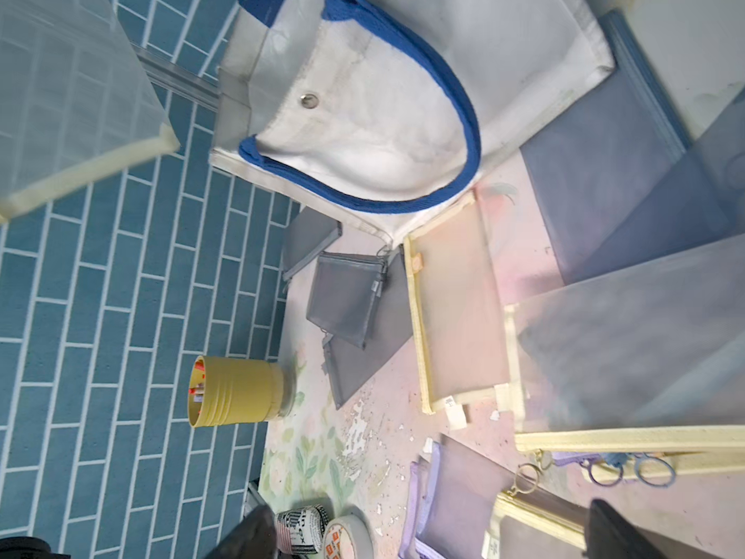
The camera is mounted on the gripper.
If I'm the end effector, what's the offset to the small metal snap near <310, 101> from my fingertips? In m, please. No need to be exact. Number only. Use signs: + is left and up and forward.
=> +0.08, +0.10, +0.23
